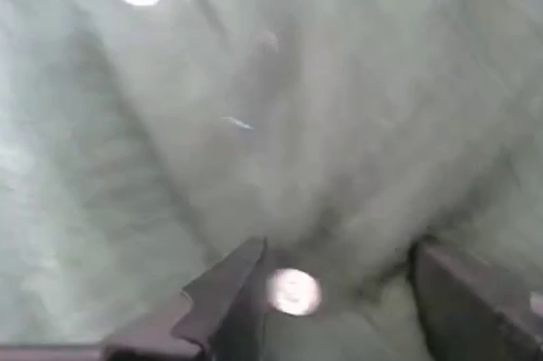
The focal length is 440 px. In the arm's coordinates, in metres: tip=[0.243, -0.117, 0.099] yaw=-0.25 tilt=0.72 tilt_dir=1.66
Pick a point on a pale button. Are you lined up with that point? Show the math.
Pale button: at (297, 291)
Where the gripper would land if lowered vertically: (340, 264)
Gap right in the image ≈ -0.011 m
Gap up in the image ≈ -0.007 m
Image right, in the arm's axes = (cos(yaw), sin(yaw)) = (cos(-0.25), sin(-0.25)) = (0.969, -0.247)
Image up, in the arm's axes = (-sin(yaw), cos(yaw)) = (0.247, 0.969)
Move = gap right × image right + gap up × image up = -0.011 × (0.969, -0.247) + (-0.007) × (0.247, 0.969) = (-0.012, -0.004) m
Target = tip + move = (0.243, -0.117) + (-0.012, -0.004) = (0.231, -0.121) m
Distance to move = √((-0.012)² + (-0.004)²) = 0.013 m
Lined up (within 0.02 m)? 0.013 < 0.02, so yes
